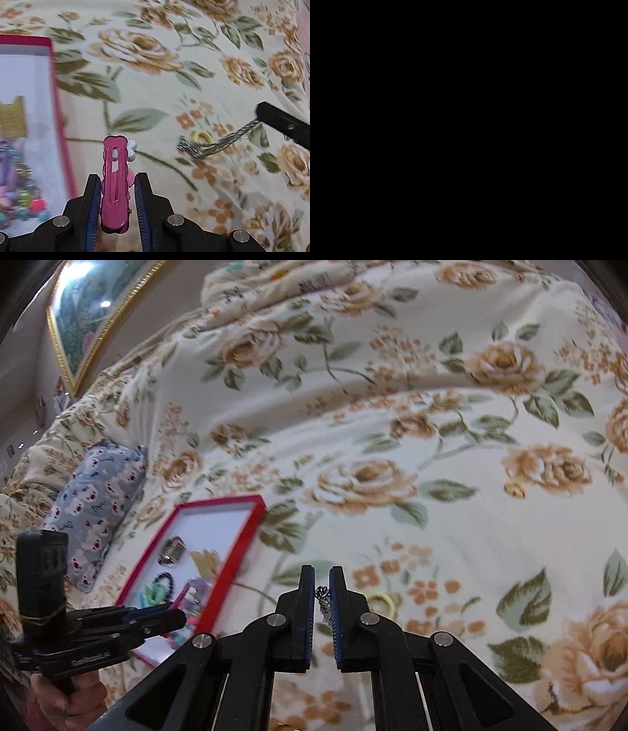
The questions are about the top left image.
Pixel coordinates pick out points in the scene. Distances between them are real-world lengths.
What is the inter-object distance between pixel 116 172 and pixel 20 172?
0.283 feet

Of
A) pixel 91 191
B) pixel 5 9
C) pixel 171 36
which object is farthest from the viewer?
pixel 171 36

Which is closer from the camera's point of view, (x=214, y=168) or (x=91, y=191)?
(x=91, y=191)

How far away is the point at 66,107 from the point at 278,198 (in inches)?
12.48

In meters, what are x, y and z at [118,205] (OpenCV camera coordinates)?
(-0.018, 0.042, 0.106)

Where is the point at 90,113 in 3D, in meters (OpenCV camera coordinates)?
(-0.072, -0.014, 0.234)

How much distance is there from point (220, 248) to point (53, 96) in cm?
20.4

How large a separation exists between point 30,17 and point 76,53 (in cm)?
12.0

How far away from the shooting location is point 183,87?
330 millimetres

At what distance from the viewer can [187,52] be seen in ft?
1.34

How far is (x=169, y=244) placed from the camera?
0.07 meters

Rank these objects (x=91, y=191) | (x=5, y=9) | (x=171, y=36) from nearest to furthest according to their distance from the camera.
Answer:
(x=91, y=191), (x=5, y=9), (x=171, y=36)

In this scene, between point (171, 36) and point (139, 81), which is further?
point (171, 36)

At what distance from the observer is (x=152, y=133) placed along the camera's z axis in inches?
9.98

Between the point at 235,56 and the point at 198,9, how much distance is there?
18.3 centimetres

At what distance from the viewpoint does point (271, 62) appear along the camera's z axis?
2.037ft

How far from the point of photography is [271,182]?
0.29m

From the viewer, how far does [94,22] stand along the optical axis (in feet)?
1.09

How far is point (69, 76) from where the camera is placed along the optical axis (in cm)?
25.4

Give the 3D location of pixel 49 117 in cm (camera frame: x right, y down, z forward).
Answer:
(-10.9, -0.9, 20.5)

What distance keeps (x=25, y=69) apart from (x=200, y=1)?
1.763 ft

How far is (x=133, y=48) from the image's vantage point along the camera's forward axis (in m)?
0.33

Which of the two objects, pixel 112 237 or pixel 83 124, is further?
pixel 83 124
